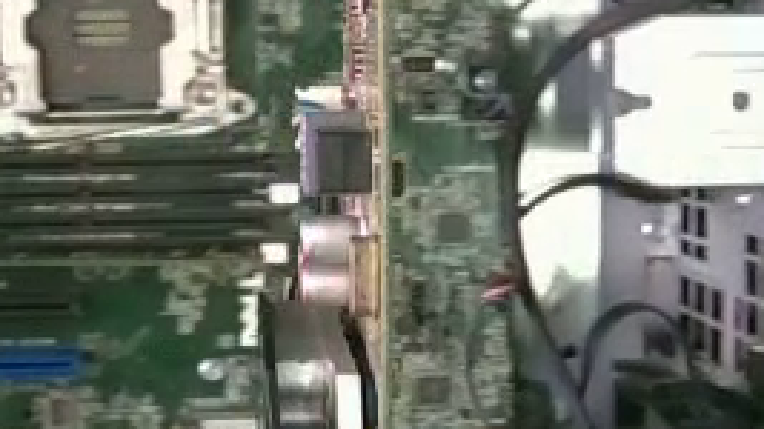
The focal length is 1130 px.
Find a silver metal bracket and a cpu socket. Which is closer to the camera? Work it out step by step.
Silver metal bracket: pixel (722, 95), depth ≈ 31.8 cm
Cpu socket: pixel (98, 10), depth ≈ 38.7 cm
Comparison: 31.8 < 38.7
Answer: silver metal bracket
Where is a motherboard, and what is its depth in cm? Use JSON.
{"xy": [10, 72], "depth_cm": 38.7}
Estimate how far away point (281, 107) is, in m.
0.394
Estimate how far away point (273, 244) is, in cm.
38.6
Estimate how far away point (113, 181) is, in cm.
39.1
